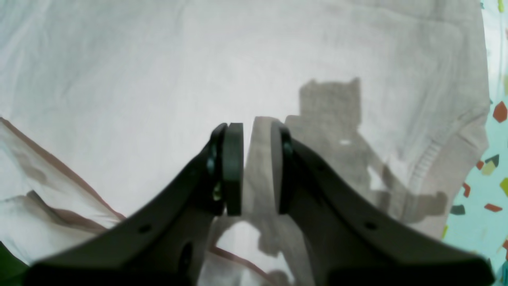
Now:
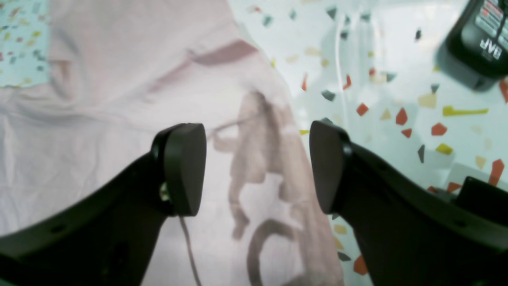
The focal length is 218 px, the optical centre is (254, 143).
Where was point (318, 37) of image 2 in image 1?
out of view
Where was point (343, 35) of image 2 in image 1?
out of view
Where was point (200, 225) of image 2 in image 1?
[319, 51]
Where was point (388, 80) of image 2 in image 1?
out of view
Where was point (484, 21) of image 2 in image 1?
out of view
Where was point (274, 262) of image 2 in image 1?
[403, 105]
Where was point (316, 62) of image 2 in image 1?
out of view
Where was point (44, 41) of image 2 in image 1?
out of view
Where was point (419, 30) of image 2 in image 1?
out of view
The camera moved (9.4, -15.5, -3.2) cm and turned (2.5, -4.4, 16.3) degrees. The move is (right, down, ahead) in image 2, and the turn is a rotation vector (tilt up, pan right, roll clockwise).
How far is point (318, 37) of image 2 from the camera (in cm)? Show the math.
Same point in image 1: out of view, so can't triangulate
Depth by eye ≈ 19.4 cm
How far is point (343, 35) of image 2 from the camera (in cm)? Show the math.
Same point in image 1: out of view, so can't triangulate
Depth by eye ≈ 19.0 cm
